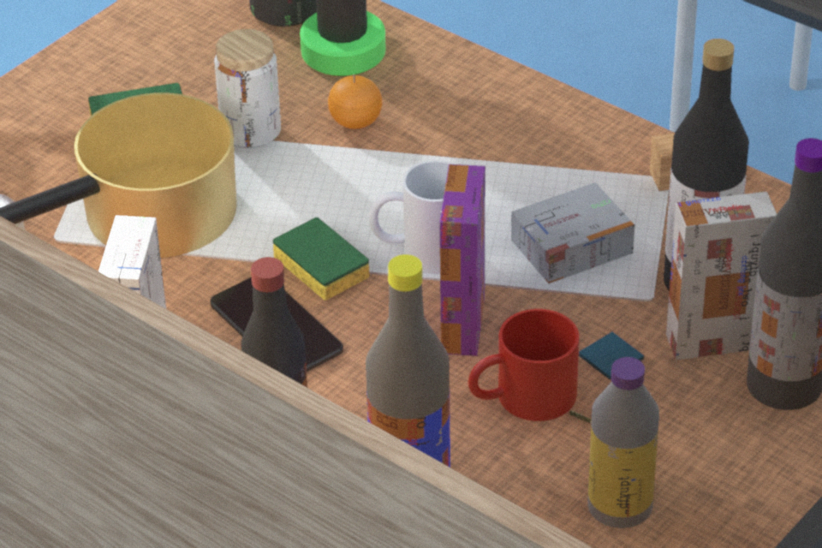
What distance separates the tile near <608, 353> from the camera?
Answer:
8.0ft
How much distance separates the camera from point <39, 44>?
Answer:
13.4ft
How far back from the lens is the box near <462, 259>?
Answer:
7.7ft
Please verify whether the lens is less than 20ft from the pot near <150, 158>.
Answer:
Yes
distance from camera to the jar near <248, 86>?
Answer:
8.6ft
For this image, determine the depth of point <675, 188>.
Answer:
7.9ft
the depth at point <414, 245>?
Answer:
8.3ft
